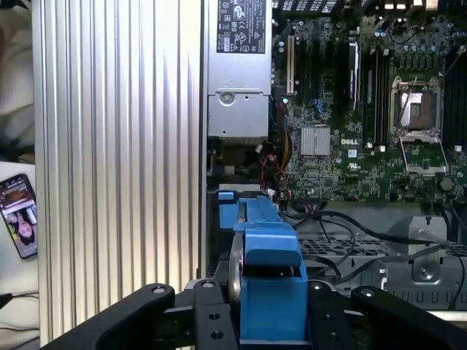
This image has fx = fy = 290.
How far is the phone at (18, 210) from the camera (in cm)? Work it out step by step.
Real size ≈ 16.3 cm
Endpoints: (15, 176), (23, 258)
Apparent size = √((23 - 15)² + (258 - 176)²) = 82 px
Distance from the camera = focal length × real size / apparent size = 290 × 16.3 / 82 = 57.6 cm
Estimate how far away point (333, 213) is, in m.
0.452
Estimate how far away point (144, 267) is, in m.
0.474
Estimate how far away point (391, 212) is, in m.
0.462
